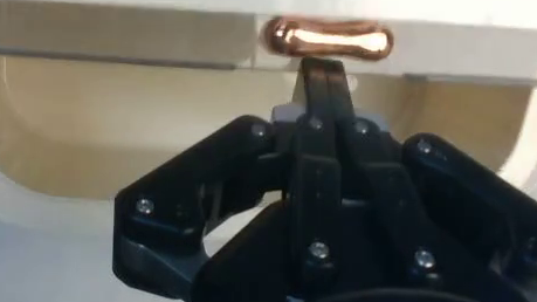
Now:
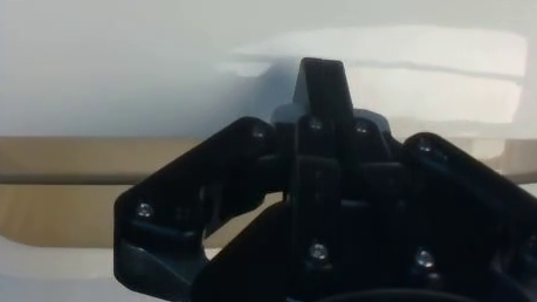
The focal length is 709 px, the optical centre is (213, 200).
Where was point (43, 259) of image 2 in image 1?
[59, 209]
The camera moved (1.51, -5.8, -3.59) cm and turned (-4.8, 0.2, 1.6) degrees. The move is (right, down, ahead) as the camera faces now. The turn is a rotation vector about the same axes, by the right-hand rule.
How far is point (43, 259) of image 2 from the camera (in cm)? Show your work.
Same point in image 1: (59, 209)
Lens distortion: small
With the camera's turn undone = (59, 209) rotated by (4.8, -0.2, -1.6) degrees = (56, 154)
Parallax in y = 154 - 259 = -105 px
Pixels from centre = 154 - 200 = -46 px
Depth = (focal length * move down - pixels from centre * move ahead) / parallax = (709 * (-5.8) - (-46) * (-3.59)) / (-105) = (-4112.2 - 165.14) / (-105) = -4277.34 / (-105) = 40.7 cm
